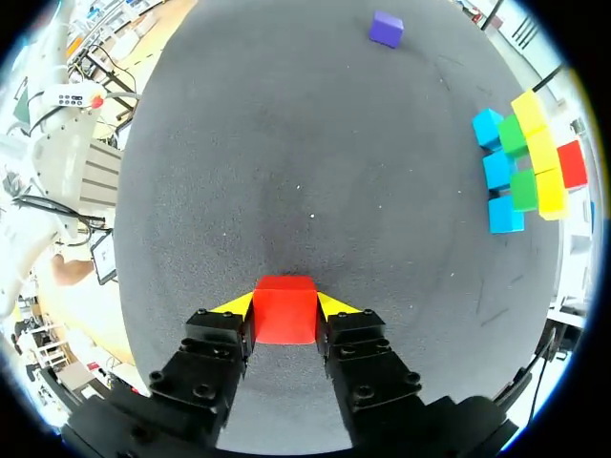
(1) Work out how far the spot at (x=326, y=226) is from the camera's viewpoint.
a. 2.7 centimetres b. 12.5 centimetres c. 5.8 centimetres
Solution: b
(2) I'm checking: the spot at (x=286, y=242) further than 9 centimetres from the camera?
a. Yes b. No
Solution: a
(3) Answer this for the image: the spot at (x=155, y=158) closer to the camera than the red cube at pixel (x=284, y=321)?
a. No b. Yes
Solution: a
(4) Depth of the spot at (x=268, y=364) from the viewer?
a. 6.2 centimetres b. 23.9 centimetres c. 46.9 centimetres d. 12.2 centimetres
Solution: d
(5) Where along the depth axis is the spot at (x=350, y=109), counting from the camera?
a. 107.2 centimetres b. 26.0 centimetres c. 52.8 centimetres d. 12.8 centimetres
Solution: d
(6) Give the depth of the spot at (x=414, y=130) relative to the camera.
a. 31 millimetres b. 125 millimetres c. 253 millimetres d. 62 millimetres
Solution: b
